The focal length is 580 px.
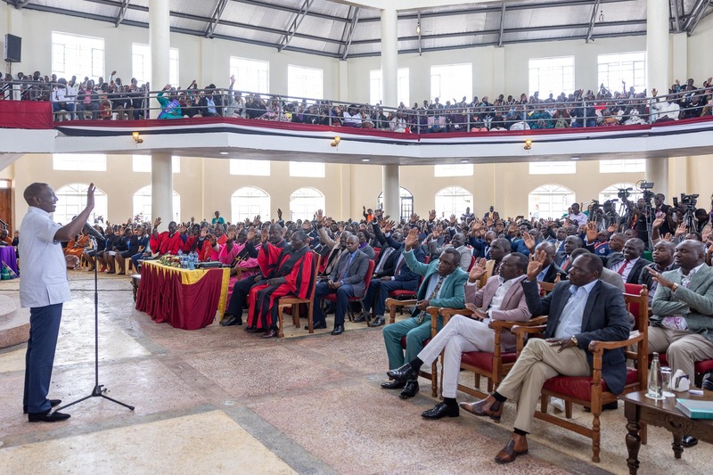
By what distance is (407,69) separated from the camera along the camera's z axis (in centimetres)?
2347

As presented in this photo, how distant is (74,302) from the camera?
410 inches

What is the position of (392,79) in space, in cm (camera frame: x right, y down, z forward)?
(114, -500, 1841)

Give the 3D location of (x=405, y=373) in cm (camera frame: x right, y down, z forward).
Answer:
(42, 116, 493)

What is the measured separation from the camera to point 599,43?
21797mm

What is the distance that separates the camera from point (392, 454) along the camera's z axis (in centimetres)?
377

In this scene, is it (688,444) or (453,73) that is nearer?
(688,444)

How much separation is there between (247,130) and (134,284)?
509cm

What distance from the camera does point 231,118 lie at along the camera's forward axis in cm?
1372

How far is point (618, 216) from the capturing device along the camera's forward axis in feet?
37.9

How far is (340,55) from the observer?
23.9 metres

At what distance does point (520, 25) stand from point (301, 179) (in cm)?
1018

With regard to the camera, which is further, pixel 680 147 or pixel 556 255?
pixel 680 147

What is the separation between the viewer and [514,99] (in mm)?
21797

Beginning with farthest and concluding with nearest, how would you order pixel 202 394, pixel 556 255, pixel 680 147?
pixel 680 147
pixel 556 255
pixel 202 394

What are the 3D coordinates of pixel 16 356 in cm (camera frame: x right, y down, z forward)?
(-376, 131, 642)

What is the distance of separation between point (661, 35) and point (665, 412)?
16.4 m

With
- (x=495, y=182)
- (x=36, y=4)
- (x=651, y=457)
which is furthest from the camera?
(x=495, y=182)

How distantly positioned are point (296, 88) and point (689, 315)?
20.8 m

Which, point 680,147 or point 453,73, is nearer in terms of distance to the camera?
point 680,147

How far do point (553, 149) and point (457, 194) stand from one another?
23.2 ft

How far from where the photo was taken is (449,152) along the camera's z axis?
54.5 feet

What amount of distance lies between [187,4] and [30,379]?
18.5 meters
